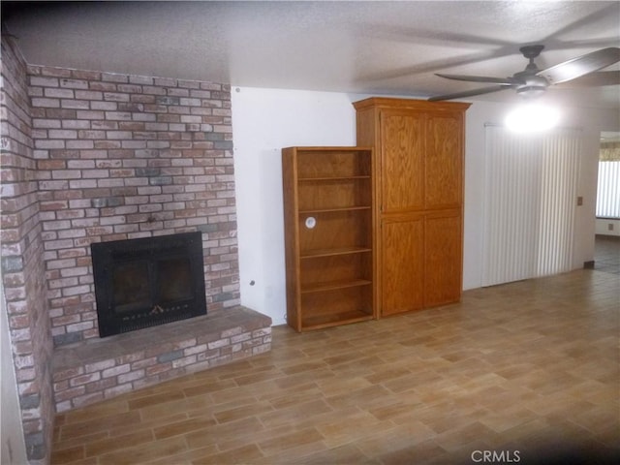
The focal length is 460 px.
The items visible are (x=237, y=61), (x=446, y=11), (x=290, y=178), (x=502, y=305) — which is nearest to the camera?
(x=446, y=11)

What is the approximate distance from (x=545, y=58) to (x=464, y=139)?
4.88 feet

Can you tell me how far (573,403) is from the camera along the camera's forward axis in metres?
2.90

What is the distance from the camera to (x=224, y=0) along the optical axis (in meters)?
2.07

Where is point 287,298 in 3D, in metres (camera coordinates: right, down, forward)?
(-0.23, 0.66, 4.51)

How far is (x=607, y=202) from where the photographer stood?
9203 mm

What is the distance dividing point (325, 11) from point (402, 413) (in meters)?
2.35

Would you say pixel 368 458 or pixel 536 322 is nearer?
pixel 368 458

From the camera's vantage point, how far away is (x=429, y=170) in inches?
184

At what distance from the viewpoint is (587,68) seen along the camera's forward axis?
2.48 meters

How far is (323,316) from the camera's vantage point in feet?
15.2

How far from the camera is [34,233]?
2.88 m

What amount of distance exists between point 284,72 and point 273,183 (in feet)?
3.68

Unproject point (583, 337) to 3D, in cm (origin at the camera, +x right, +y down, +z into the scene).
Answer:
(240, 92, 400)

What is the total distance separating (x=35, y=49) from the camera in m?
2.74

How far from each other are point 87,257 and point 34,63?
4.52ft

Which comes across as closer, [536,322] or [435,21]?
[435,21]

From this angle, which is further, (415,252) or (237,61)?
(415,252)

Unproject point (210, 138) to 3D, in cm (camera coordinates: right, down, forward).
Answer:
(-86, -82, 394)

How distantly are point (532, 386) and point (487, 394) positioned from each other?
362mm

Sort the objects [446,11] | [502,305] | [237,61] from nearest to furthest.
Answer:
[446,11] < [237,61] < [502,305]

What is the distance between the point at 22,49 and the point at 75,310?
70.6 inches

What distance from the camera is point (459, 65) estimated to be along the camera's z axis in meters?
3.52
